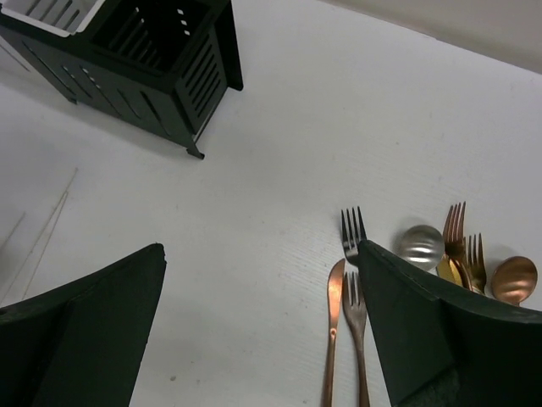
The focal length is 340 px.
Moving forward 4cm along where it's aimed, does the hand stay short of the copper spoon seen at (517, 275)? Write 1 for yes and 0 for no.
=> 1
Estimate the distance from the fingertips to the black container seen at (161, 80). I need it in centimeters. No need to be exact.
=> 19cm
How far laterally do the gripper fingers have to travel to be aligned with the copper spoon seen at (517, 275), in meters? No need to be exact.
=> right 0.25m
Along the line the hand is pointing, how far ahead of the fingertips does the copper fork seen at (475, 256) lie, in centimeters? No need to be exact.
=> 10cm
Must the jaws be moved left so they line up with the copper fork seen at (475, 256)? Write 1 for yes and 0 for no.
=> 0
